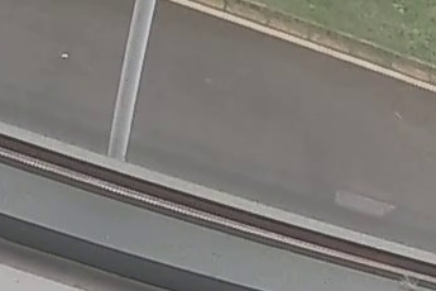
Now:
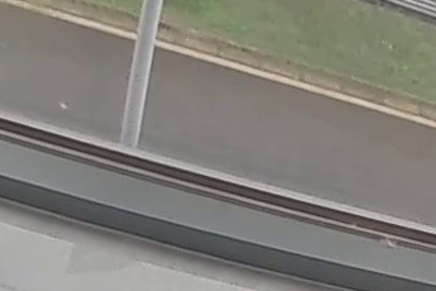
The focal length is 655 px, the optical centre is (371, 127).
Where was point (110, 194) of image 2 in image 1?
[60, 214]
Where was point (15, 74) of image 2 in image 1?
out of view
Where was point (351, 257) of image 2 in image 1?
out of view
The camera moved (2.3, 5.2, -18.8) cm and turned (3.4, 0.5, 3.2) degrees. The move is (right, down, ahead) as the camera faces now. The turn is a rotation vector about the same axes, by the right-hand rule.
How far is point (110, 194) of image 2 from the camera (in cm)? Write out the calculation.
Match in image 1: (60, 214)
Lens distortion: too large to triangulate
Depth by eye ≈ 77.0 cm
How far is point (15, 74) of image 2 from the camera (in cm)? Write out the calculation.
Match in image 1: out of view, so can't triangulate
Depth by eye ≈ 73.6 cm
